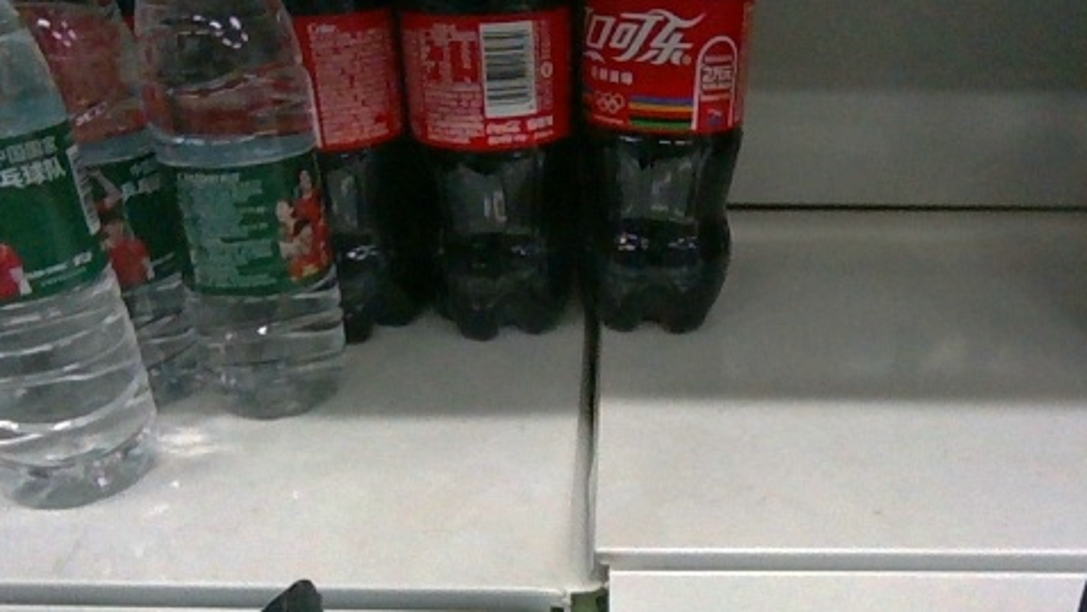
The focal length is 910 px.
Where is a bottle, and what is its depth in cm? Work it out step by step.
Location: (226, 85)
Edges: (156, 138), (311, 115)
Span in the image = √((311 − 156)² + (138 − 115)²) = 157 px
Real span ≈ 5.9 cm
Depth = focal length × real span / span in the image = 910 × 5.9 / 157 = 34.2 cm
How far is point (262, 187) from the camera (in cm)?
35.7
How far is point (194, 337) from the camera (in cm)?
39.6
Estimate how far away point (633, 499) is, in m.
0.34
